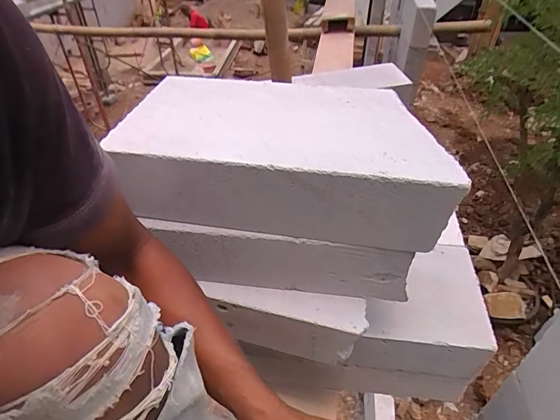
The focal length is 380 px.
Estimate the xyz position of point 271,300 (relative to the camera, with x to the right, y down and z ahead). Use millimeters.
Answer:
(-11, 122, 515)

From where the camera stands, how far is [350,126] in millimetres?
456

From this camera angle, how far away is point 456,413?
243.6cm

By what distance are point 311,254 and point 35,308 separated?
31.6 centimetres

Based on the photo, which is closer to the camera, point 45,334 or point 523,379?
point 45,334

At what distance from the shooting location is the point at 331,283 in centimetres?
49.8

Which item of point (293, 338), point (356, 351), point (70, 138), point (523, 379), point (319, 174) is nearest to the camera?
point (70, 138)

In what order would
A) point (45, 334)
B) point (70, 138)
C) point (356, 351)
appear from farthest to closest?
point (356, 351) > point (70, 138) > point (45, 334)

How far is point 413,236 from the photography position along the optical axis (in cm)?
41.6

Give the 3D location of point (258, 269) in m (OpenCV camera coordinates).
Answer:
(-0.028, 0.077, 0.498)

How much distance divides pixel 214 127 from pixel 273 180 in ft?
0.372

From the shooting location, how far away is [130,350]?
0.213 m

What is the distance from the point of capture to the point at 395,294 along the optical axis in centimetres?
49.4

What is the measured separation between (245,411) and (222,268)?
0.624 feet

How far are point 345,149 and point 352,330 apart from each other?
0.738 ft

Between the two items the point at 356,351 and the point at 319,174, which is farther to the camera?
the point at 356,351

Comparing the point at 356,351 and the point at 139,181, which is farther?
the point at 356,351

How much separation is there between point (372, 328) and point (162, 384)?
0.413 metres

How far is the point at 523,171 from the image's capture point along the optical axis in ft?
7.503

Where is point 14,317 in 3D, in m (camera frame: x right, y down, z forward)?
(-0.135, 0.054, 0.194)

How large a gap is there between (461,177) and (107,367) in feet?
1.090

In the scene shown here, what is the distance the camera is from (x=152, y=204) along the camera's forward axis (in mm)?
468

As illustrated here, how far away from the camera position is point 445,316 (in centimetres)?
60.0
